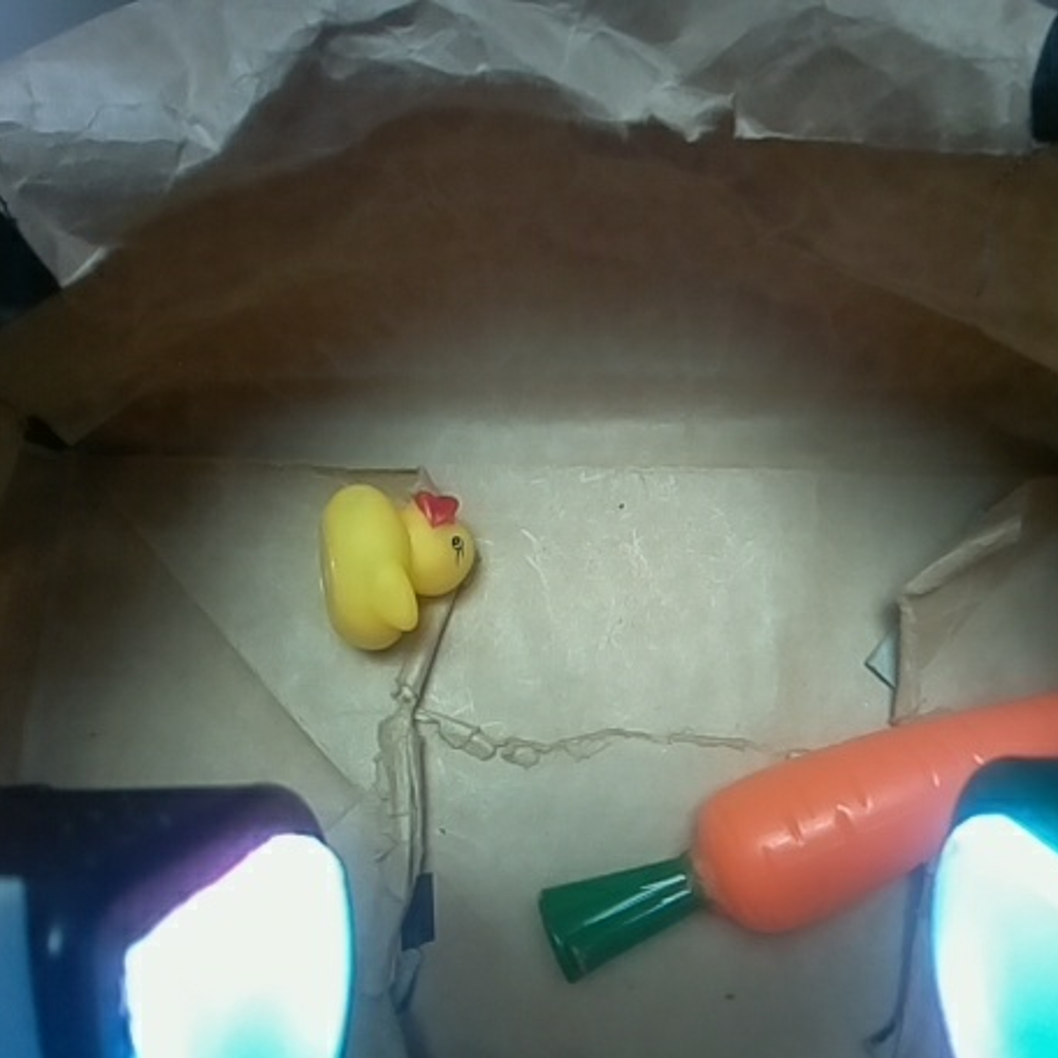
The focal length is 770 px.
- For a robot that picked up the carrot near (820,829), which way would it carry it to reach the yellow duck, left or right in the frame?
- Left
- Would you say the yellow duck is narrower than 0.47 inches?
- No
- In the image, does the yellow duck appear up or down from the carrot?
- Up
